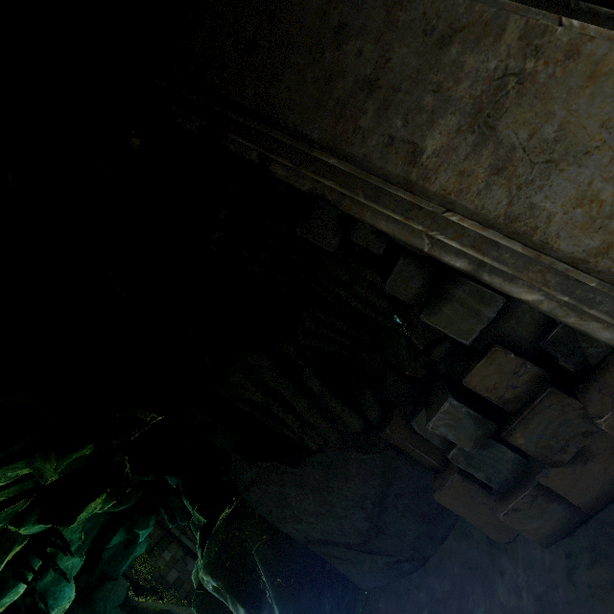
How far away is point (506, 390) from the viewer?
203cm

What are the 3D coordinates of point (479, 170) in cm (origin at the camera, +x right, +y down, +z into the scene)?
(52, -42, 93)

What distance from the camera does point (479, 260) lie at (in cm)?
115

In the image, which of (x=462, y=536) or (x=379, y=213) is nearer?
(x=379, y=213)

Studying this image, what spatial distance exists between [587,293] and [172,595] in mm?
36447

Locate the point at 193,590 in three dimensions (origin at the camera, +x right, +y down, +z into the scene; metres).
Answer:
(-9.75, 24.31, 26.33)

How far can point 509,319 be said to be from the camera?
6.46 ft

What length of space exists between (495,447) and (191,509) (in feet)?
52.6

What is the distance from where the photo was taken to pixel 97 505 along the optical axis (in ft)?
38.2

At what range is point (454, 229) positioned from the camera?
113 cm

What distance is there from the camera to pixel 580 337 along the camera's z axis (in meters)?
1.82

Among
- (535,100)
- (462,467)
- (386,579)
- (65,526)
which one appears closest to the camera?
(535,100)

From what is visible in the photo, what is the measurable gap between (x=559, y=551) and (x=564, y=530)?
229 millimetres

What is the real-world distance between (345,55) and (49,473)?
513 inches

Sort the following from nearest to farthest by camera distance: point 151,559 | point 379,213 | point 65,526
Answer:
point 379,213, point 65,526, point 151,559

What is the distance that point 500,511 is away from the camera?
7.52ft

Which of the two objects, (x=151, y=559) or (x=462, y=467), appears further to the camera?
(x=151, y=559)

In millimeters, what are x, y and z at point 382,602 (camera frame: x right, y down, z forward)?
(947, 3721, 3859)

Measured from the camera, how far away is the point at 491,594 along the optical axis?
2602 millimetres

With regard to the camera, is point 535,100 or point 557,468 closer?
point 535,100

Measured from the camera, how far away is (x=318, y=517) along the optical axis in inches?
156

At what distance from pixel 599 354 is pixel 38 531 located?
17753 mm

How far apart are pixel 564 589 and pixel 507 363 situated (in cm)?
161
